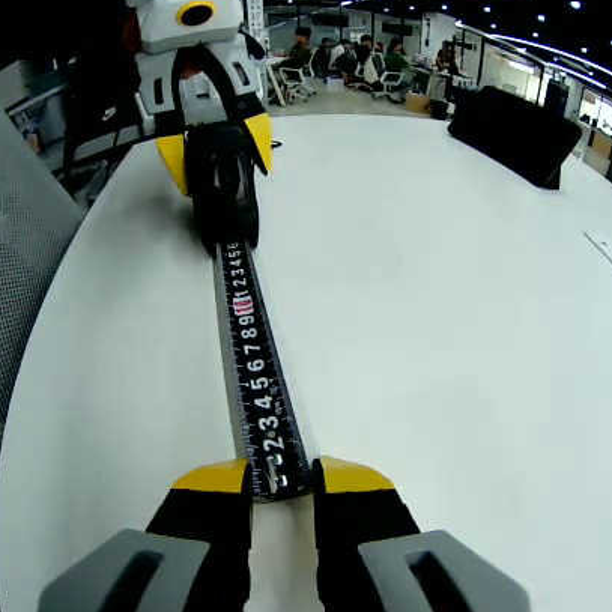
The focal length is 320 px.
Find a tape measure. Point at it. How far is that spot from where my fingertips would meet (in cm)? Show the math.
Where the fingertips would meet: at (282, 456), depth ≈ 12.5 cm
Tape measure: at (272, 451), depth ≈ 11.5 cm
Ahead = object depth - fingertip depth = 11.5 - 12.5 = -1.0 cm
Right of the fingertips ≈ -0.4 cm
Down from the fingertips ≈ -0.7 cm
Straight-line distance = sqrt(ahead^2 + right^2 + down^2) = sqrt((-1.0)^2 + (-0.4)^2 + (-0.7)^2) = 1.3 cm
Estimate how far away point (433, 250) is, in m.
0.221
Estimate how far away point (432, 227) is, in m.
0.243
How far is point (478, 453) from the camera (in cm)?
11.8
